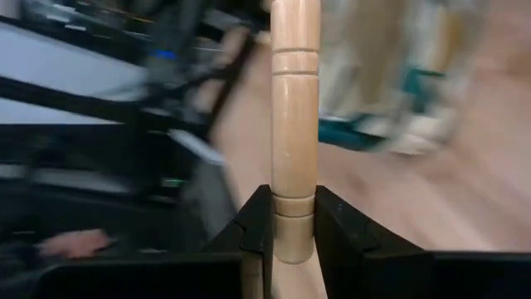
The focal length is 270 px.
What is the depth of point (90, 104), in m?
0.594
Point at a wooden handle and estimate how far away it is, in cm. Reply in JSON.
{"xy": [295, 13], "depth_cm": 8.7}
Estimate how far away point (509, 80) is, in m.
0.264
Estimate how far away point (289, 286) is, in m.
0.447
